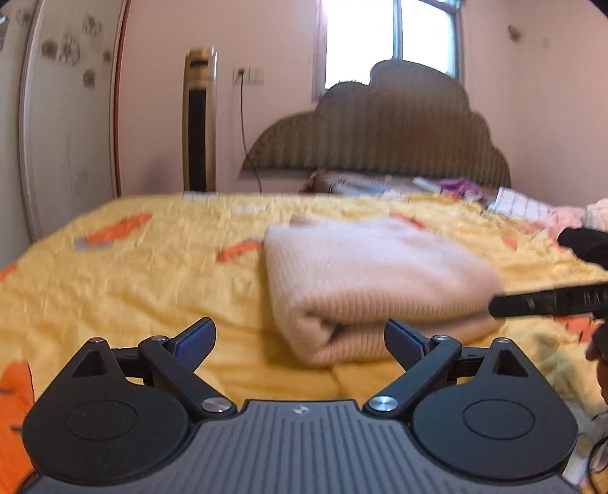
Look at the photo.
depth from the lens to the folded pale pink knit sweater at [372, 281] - 0.21 metres
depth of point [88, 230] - 0.45 metres
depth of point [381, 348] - 0.21 metres
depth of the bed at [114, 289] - 0.28 metres
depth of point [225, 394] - 0.17 metres
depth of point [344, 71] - 1.44 metres
